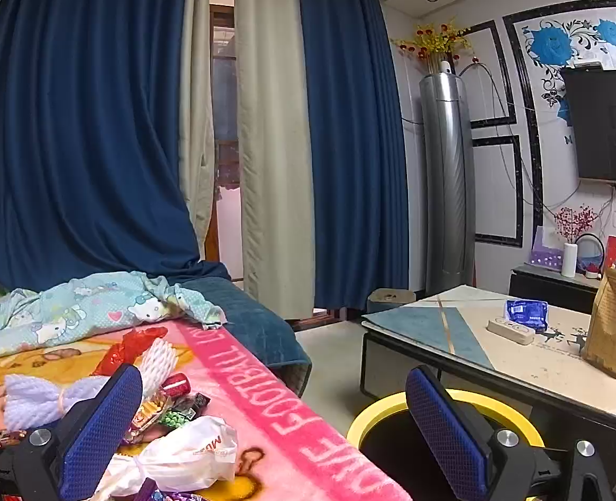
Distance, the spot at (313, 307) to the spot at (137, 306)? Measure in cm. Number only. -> 150.5
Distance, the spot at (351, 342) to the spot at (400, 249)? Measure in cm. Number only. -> 78.8
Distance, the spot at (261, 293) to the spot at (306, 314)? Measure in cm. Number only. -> 34.7
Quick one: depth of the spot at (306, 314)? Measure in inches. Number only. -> 79.3
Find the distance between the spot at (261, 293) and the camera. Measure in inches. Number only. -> 72.2
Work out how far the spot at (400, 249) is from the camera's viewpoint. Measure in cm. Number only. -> 226.7
